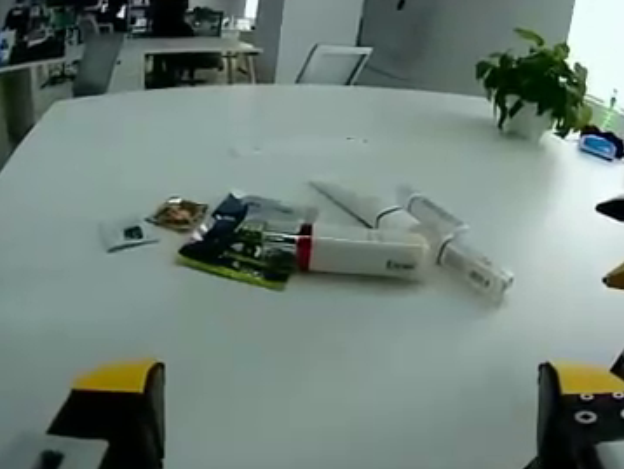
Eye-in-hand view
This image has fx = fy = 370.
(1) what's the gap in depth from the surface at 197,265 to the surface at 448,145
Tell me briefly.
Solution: About 17.2 in.
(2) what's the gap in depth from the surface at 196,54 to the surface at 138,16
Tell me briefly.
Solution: About 32.8 in.
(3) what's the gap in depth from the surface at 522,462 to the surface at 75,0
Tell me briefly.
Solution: About 138.6 in.
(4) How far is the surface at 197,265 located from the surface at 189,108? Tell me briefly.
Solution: Roughly 24.2 in.
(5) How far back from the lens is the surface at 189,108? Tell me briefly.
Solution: Approximately 32.9 in.
